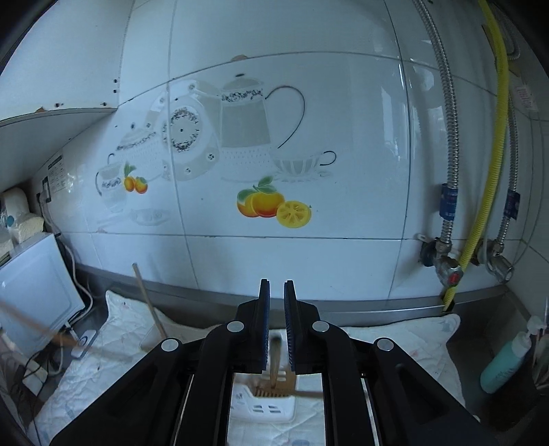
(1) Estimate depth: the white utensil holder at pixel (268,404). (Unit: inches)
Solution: 7.4 inches.
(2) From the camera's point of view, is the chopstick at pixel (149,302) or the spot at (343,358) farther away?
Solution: The chopstick at pixel (149,302).
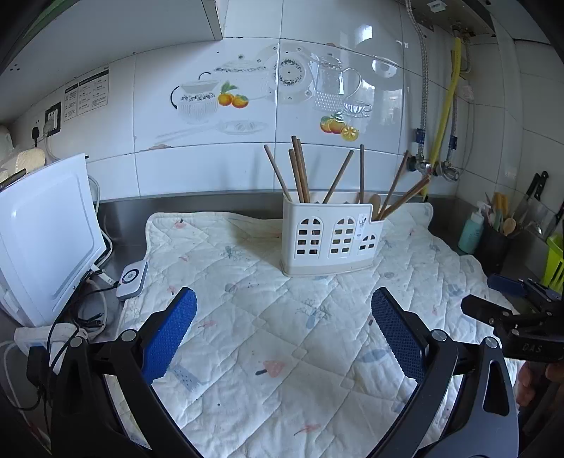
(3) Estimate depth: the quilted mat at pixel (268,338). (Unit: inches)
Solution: 10.5 inches.
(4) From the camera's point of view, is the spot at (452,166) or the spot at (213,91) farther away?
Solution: The spot at (452,166).
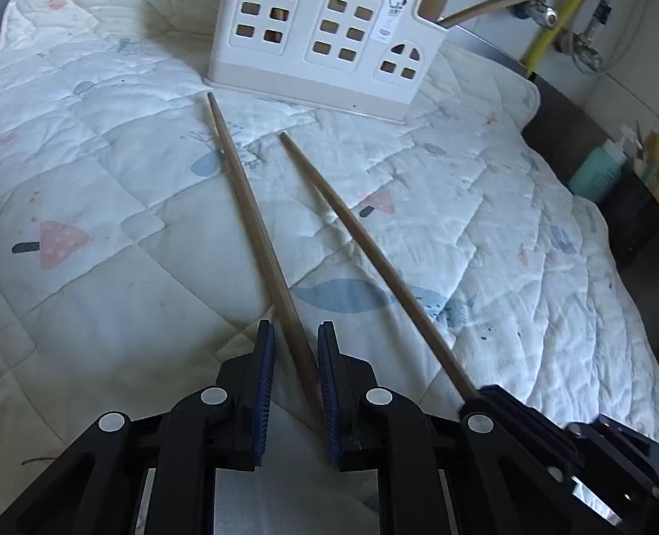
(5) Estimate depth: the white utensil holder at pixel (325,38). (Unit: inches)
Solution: 8.5 inches.
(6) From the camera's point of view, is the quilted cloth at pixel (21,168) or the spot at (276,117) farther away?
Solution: The spot at (276,117).
